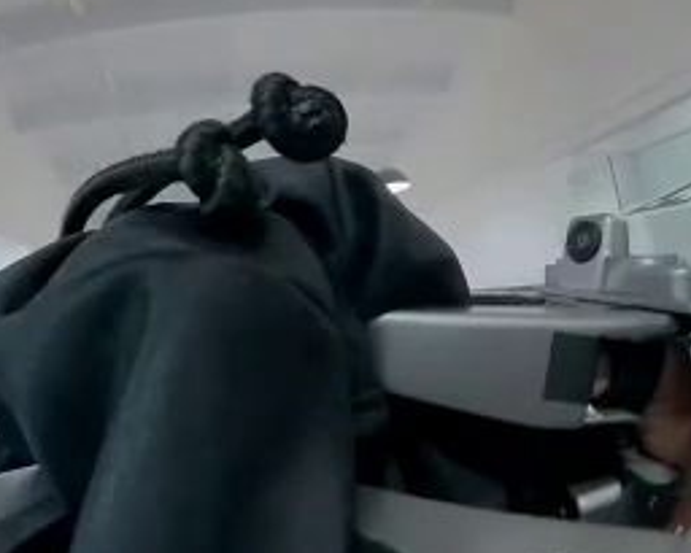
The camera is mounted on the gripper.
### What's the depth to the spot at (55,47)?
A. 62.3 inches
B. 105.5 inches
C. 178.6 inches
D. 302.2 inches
B.

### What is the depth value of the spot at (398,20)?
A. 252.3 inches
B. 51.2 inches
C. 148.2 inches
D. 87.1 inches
C.

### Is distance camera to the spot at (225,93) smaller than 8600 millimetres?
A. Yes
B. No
A.

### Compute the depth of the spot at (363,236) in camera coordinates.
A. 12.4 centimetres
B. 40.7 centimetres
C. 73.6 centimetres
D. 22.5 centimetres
A.

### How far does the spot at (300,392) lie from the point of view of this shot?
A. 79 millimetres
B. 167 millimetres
A.

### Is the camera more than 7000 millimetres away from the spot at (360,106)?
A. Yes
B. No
B.

